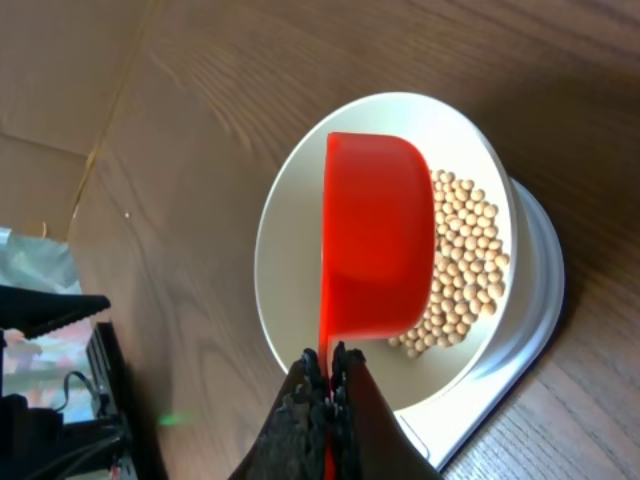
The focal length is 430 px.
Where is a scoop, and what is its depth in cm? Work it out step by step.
Pixel: (378, 184)
Opposite edges: (375, 338), (381, 135)
Size in pixels = sqrt((381 - 375)**2 + (338 - 135)**2) = 203 px
Physical size ~ 5.1 cm
Depth = focal length * physical size / size in pixels = 430 * 5.1 / 203 = 10.8 cm
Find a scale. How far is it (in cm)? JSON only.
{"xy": [440, 422], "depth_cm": 26.0}
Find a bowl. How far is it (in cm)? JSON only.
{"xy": [407, 115], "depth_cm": 23.1}
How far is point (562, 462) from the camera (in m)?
0.233
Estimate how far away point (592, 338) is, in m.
0.231
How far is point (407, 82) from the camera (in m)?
0.345
